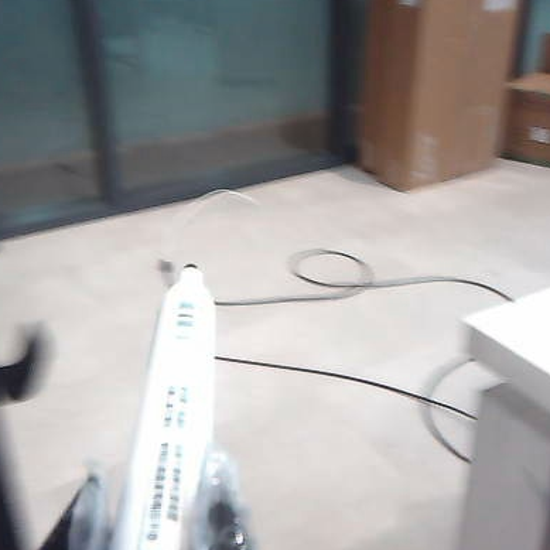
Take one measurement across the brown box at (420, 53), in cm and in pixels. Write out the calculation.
Real span ≈ 55.1 cm
Opposite edges: (366, 50), (511, 59)
Span in the image = sqrt((511 - 366)^2 + (59 - 50)^2) = 145 px
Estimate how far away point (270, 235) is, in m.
2.270
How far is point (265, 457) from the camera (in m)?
1.300
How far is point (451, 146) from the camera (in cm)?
250.1
